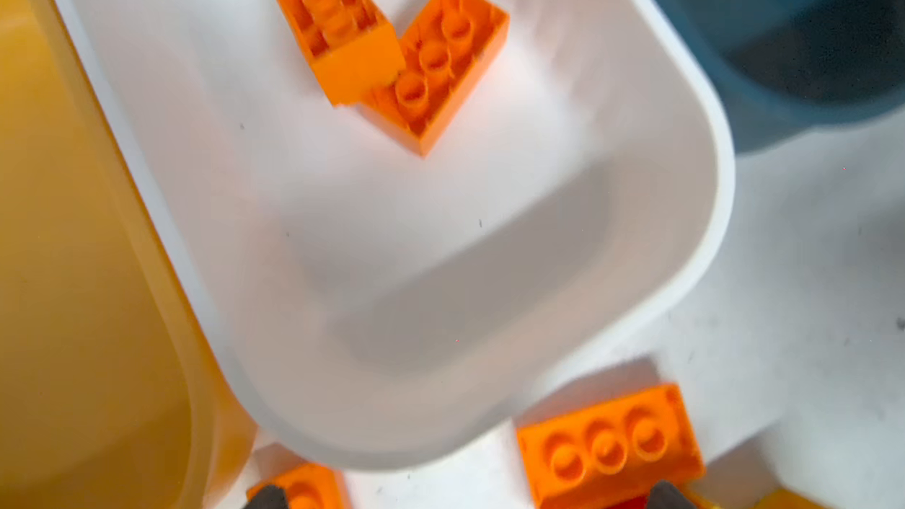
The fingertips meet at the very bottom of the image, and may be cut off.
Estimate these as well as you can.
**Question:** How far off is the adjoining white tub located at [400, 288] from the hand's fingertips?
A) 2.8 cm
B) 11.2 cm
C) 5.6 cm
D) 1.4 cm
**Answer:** B

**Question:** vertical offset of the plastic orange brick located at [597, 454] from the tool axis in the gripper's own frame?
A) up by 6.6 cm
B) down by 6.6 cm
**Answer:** B

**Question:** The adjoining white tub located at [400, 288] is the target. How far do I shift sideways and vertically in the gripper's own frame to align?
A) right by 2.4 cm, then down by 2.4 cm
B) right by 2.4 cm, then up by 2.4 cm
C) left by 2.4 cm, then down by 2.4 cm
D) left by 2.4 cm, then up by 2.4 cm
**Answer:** C

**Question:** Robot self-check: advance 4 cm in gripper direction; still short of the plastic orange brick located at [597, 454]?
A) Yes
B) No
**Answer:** A

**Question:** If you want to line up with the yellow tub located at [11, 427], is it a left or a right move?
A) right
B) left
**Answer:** B

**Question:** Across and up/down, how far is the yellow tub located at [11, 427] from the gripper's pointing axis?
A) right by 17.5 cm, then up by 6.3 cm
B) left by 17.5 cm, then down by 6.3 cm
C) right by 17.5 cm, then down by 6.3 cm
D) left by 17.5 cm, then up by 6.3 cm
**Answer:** B

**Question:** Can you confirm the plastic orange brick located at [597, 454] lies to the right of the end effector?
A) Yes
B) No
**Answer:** A

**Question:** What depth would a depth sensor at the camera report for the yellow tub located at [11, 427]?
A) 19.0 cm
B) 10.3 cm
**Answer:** A

